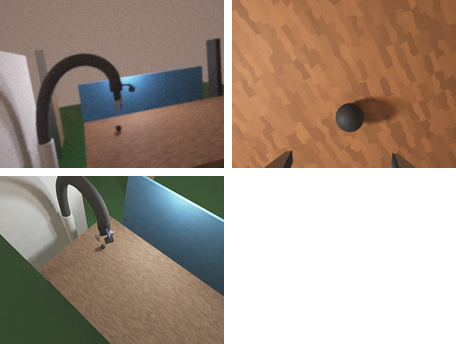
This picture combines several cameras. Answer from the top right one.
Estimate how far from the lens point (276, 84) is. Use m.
0.245 metres
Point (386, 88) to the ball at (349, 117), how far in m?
0.066 metres
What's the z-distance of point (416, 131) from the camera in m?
0.259 metres
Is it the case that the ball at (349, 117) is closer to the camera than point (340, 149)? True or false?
true
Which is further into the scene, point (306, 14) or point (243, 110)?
point (243, 110)
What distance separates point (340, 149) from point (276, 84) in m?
0.131 metres
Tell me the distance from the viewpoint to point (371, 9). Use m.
0.218 metres
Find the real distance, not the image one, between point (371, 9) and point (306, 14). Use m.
0.078 metres
